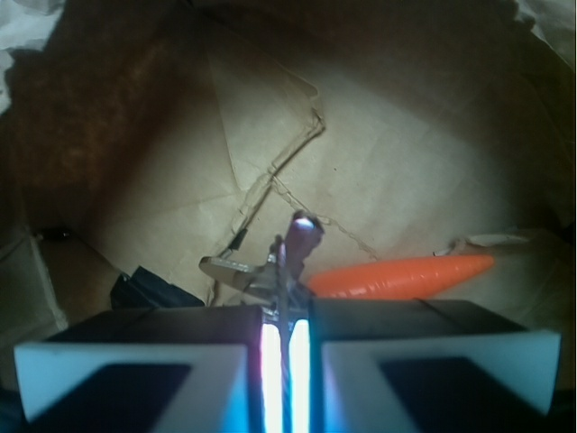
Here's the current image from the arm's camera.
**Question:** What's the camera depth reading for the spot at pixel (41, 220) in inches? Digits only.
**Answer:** 6.4

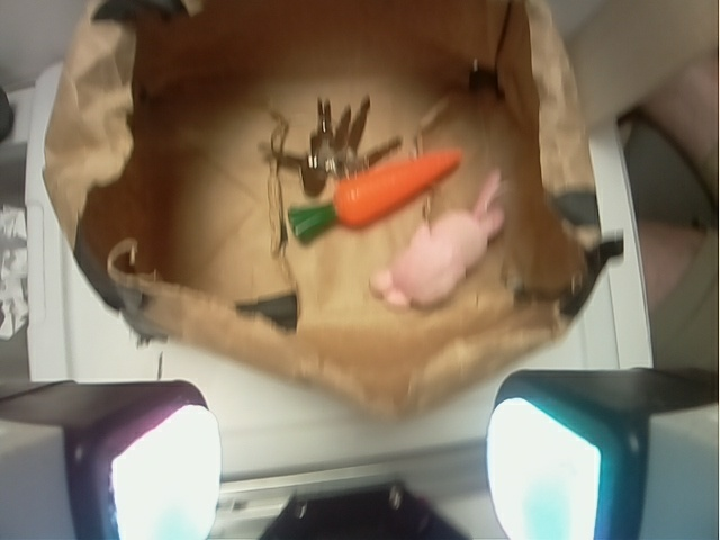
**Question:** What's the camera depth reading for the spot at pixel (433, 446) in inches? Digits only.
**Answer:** 9.8

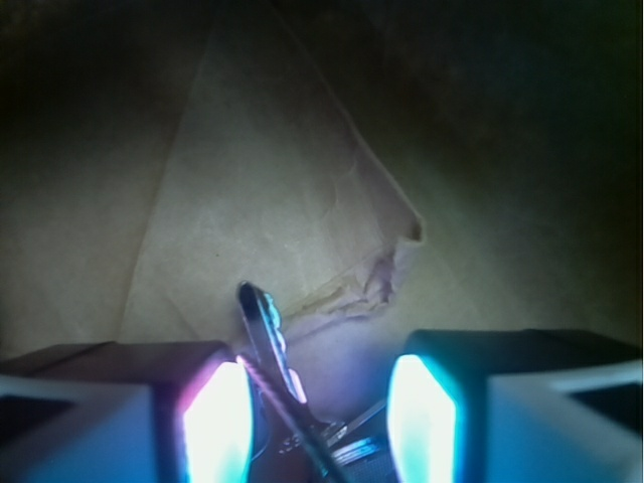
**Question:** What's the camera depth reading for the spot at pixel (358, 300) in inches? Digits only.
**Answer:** 2.9

